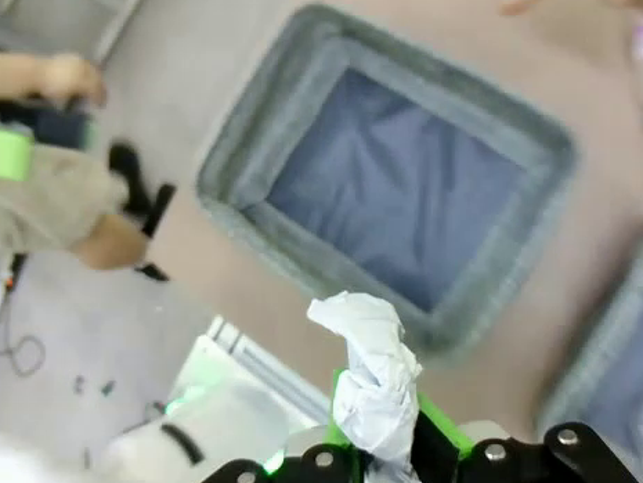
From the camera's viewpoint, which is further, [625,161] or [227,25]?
[227,25]

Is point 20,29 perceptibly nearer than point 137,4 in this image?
Yes

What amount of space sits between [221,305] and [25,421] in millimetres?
1990

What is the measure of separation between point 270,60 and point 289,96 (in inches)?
2.21

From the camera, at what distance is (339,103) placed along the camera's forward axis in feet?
1.638

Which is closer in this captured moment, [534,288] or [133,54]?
[534,288]

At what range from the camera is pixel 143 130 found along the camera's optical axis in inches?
68.49

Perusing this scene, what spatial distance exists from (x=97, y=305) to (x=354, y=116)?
5.193ft

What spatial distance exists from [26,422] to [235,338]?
1.850 metres

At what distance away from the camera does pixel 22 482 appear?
0.324m

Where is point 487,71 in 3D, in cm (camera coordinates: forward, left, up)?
(45.4, -15.8, 16.7)

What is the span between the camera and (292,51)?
470 mm

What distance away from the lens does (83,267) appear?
180.3 centimetres

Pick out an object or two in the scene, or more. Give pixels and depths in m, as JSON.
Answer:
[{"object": "paper wad", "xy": [368, 343], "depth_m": 0.128}]

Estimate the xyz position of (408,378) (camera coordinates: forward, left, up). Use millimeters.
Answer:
(121, -21, -34)

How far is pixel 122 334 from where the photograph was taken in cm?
171.5

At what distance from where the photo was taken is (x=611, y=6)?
41.3 cm

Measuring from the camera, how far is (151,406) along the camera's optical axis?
1655 millimetres
